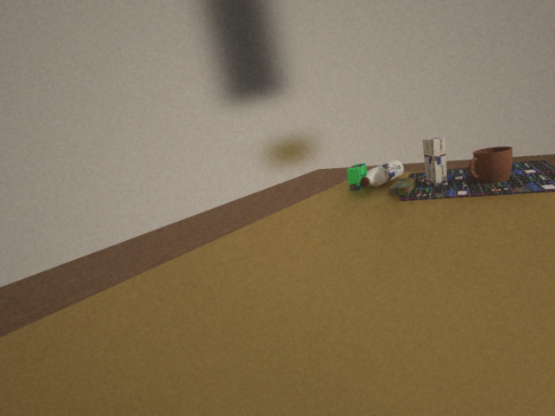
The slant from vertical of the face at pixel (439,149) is 0°.
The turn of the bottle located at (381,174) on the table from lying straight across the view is 37°.
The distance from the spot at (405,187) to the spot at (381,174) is 15.7 centimetres.
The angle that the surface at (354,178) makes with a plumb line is 0°.
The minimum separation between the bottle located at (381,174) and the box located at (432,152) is 12.6 centimetres.
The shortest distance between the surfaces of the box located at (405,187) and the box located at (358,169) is 12.1 centimetres.
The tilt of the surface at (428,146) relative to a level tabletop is 90°.
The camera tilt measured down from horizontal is 14°.
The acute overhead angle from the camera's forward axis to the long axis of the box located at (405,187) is 41°.
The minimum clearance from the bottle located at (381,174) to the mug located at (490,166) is 24.4 centimetres.
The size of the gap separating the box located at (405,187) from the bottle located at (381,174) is 5.2 centimetres.
